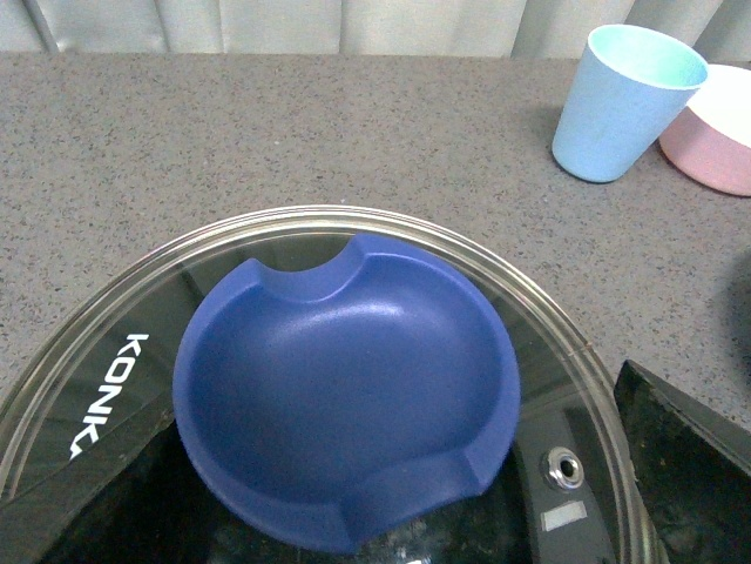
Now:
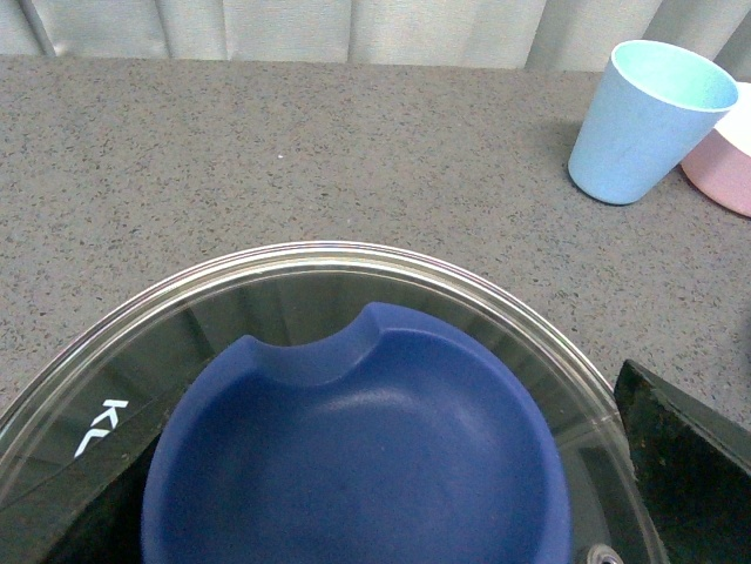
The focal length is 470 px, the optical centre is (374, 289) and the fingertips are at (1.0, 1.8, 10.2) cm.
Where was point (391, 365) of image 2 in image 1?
[375, 283]
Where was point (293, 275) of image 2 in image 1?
[289, 237]
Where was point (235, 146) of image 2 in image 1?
[233, 133]
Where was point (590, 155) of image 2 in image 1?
[572, 136]
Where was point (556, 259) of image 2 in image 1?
[540, 233]
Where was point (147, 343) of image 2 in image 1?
[151, 305]
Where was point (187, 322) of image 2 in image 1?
[187, 287]
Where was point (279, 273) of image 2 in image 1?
[275, 235]
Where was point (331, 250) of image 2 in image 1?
[325, 214]
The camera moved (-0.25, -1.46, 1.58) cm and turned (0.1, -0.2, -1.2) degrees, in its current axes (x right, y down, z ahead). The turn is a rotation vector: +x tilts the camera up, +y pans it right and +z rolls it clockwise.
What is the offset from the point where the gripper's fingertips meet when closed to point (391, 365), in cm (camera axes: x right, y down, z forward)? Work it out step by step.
Same point in image 1: (375, 283)
Lens distortion: small
Corrected for the turn = (375, 283) rotated by (-0.1, 0.2, 1.2) degrees = (377, 284)
Parallax in y = 284 - 365 = -81 px
Pixels from centre = 284 - 289 = -5 px
Depth = (focal length · move down - pixels from centre · move ahead) / parallax = (470 · (-1.46) - (-5) · 1.58) / (-81) = (-686.2 - (-7.9)) / (-81) = -678.3 / (-81) = 8.4 cm
Right of the camera = (x - centre x) · depth / focal length = (391 - 374) · 8.4 / 470 = 0.3 cm
Down from the camera = (y - centre y) · depth / focal length = (365 - 289) · 8.4 / 470 = 1.4 cm
From the fingertips = (right, down, depth) - fingertips = (0.3, 1.4, 8.4) - (1.0, 1.8, 10.2) = (-0.7, -0.4, -1.8) cm
Would closing now pinch that exact spot? maybe
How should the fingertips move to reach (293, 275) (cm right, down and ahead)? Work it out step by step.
Same point in image 1: (289, 237)
Lens distortion: small
Corrected for the turn = (289, 237) rotated by (-0.1, 0.2, 1.2) degrees = (292, 236)
Parallax in y = 236 - 275 = -39 px
Pixels from centre = 236 - 289 = -53 px
Depth = (focal length · move down - pixels from centre · move ahead) / parallax = (470 · (-1.46) - (-53) · 1.58) / (-39) = (-686.2 - (-83.74)) / (-39) = -602.46 / (-39) = 15.4 cm
Right of the camera = (x - centre x) · depth / focal length = (293 - 374) · 15.4 / 470 = -2.7 cm
Down from the camera = (y - centre y) · depth / focal length = (275 - 289) · 15.4 / 470 = -0.5 cm
From the fingertips = (right, down, depth) - fingertips = (-2.7, -0.5, 15.4) - (1.0, 1.8, 10.2) = (-3.7, -2.3, 5.2) cm
Would closing now pinch that exact spot? no
